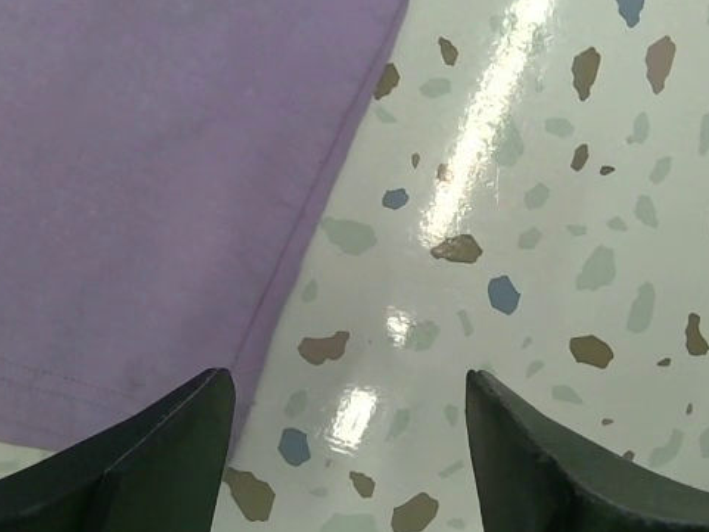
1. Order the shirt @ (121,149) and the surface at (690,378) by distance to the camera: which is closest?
The shirt @ (121,149).
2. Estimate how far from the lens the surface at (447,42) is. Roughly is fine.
Roughly 8 in.
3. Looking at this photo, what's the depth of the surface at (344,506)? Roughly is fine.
Roughly 9 in.
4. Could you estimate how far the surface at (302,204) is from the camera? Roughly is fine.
Roughly 8 in.
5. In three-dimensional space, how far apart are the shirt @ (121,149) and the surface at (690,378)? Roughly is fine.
Roughly 10 in.
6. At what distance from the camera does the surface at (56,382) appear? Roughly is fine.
Roughly 8 in.
